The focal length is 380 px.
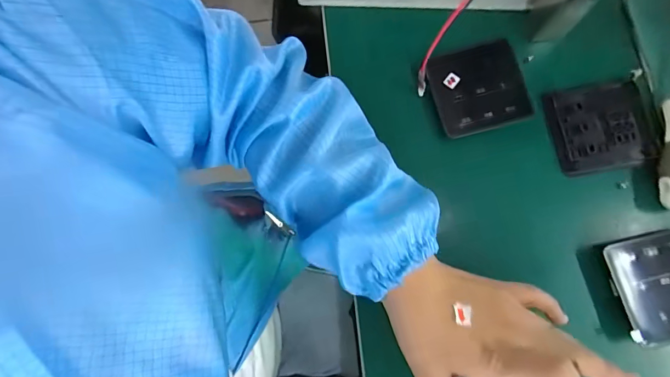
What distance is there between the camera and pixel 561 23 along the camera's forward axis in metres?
0.342

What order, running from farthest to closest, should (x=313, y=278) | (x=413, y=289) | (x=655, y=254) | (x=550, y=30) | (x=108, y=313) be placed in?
(x=313, y=278) > (x=550, y=30) > (x=655, y=254) > (x=413, y=289) > (x=108, y=313)

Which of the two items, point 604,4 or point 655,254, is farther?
point 604,4

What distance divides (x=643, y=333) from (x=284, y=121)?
1.056 ft

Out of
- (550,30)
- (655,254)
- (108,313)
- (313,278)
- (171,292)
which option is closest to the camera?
(108,313)

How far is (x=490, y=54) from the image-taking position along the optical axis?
0.346 metres

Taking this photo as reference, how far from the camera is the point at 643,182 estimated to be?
1.098ft

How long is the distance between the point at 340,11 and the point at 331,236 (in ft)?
0.837

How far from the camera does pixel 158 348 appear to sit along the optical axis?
217 millimetres

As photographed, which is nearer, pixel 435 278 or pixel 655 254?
pixel 435 278

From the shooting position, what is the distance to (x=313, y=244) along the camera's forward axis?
0.909 ft

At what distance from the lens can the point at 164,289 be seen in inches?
8.68

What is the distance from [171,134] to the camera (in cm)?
25.4

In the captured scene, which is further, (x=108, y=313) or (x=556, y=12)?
(x=556, y=12)

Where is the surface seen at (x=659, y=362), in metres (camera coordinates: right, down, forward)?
(0.265, 0.142, 0.306)

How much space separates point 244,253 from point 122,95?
25.2 cm

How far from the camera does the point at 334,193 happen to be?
266 millimetres

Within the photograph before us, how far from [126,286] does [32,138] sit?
89 mm

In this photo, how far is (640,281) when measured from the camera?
30.5 centimetres

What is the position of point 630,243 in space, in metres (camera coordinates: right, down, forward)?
(0.251, 0.046, 0.318)

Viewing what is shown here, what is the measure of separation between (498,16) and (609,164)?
0.175 metres

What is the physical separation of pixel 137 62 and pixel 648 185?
1.369ft

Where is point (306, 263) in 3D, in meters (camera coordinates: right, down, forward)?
(-0.034, 0.088, 0.437)
